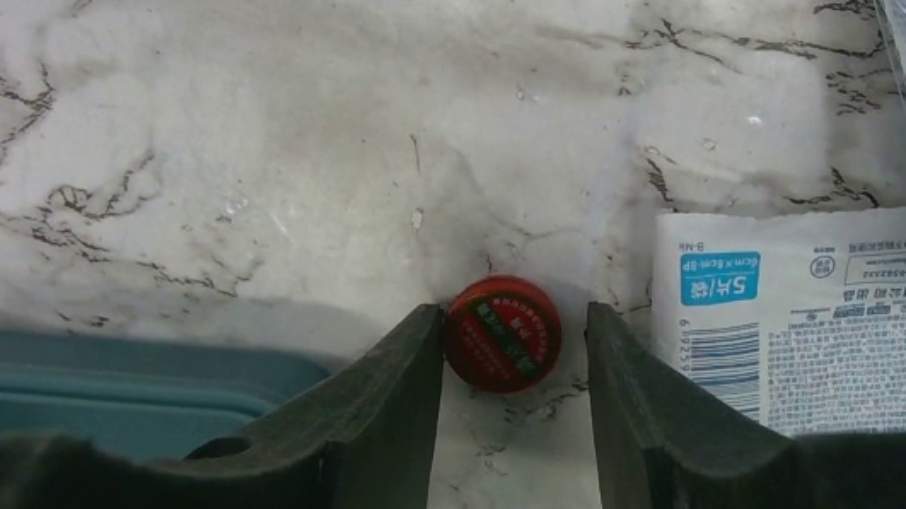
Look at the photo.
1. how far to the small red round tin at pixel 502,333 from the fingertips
0.5 cm
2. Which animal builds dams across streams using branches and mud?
Beavers build dams across streams with branches and mud.
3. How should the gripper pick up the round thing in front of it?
Pinch it gently by its sides
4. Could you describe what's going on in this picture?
A black two-fingered gripper is reaching towards a small red round tin on a pale, marble-patterned surface. A white printed packet with a blue label lies to the right, and part of a teal object shows at the lower left.
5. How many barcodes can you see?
One
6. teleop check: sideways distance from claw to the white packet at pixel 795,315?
Right 5.7 cm
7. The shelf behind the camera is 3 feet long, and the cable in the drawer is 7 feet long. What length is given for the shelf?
The shelf is 3 feet long.
